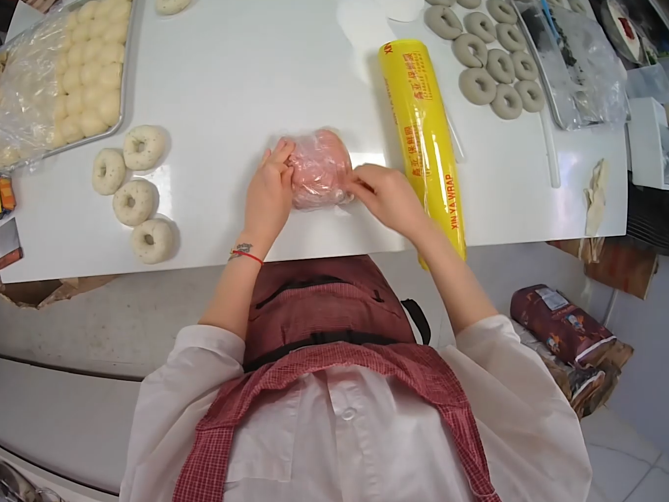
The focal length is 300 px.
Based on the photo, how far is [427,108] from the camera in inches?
17.71

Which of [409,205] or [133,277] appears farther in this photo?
[133,277]

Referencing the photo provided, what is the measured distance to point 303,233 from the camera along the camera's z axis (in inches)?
22.43

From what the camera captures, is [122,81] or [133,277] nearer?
[122,81]

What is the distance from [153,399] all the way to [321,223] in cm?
41.7

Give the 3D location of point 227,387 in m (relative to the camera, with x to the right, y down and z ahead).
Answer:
(-0.113, 0.146, 0.286)

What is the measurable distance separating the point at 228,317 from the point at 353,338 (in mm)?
167

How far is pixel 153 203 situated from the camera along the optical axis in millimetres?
486

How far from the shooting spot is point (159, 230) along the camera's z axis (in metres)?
0.476

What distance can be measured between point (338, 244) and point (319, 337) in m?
0.246

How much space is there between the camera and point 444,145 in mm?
478

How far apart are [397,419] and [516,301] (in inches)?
69.80

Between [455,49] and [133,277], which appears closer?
[455,49]

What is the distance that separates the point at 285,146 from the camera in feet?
1.429

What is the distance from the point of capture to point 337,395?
0.236m

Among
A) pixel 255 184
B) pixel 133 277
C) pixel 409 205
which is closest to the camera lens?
pixel 409 205

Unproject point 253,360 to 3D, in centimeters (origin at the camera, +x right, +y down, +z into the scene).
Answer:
(-11.2, 15.2, 39.2)

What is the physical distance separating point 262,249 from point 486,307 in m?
0.324

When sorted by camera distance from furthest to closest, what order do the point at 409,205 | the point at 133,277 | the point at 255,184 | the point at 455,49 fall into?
the point at 133,277, the point at 455,49, the point at 255,184, the point at 409,205

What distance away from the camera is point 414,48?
42.3 cm

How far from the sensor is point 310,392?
0.242 m

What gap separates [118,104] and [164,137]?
127 mm

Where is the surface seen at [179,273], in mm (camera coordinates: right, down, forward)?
(-708, 102, 1259)
